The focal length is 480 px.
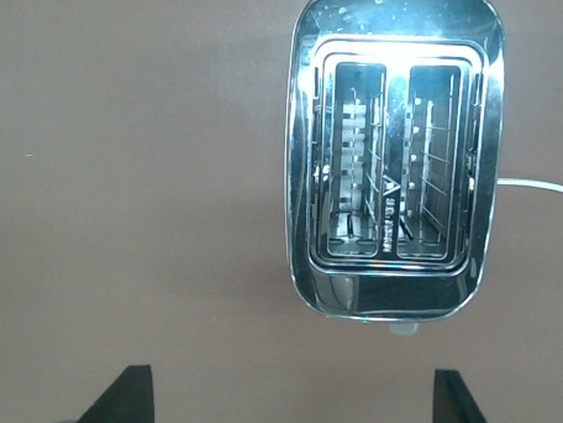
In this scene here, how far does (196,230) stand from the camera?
1.824 ft

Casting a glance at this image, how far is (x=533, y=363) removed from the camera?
0.54 m

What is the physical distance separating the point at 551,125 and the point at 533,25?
107 millimetres

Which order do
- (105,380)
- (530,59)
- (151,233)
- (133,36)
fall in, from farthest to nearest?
(105,380) > (151,233) > (133,36) > (530,59)

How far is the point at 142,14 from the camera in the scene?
51.7cm

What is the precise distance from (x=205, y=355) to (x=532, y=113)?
465mm

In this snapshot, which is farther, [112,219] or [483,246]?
[112,219]

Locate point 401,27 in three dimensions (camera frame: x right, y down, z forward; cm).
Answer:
(8.2, -12.5, 31.6)

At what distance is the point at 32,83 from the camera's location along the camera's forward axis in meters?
0.54

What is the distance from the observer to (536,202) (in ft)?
1.66

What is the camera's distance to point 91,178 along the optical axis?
558mm

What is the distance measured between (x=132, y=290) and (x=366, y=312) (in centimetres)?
32.0

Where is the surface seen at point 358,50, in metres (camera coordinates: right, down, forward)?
(0.053, -0.111, 0.324)

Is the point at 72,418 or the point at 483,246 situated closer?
the point at 483,246

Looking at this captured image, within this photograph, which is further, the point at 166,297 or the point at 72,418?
the point at 72,418

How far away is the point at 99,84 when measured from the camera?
536 millimetres

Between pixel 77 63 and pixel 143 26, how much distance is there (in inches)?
3.31

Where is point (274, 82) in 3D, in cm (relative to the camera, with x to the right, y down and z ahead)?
(-0.6, -13.9, 51.5)

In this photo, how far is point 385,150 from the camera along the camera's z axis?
0.34 metres

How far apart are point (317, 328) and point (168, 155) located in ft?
0.86

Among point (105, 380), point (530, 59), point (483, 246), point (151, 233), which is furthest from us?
point (105, 380)

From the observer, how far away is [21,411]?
626mm

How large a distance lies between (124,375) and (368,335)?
0.45m
